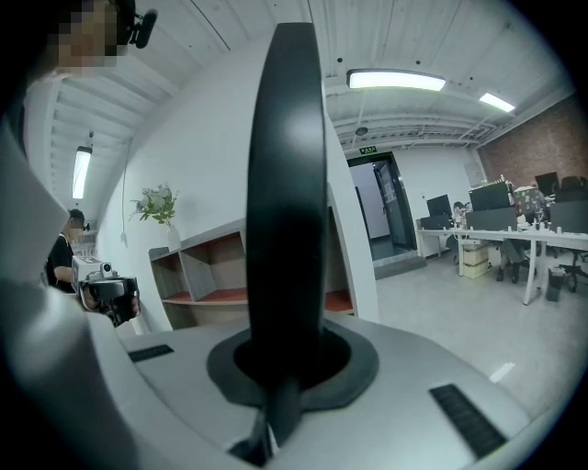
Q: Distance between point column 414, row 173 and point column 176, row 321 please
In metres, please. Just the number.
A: 4.203
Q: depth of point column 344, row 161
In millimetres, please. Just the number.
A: 428
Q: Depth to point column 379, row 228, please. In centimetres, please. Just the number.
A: 322.4
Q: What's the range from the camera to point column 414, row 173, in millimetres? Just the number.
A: 2385
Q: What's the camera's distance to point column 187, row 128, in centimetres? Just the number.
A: 58.9
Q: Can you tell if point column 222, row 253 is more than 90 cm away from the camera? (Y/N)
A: N
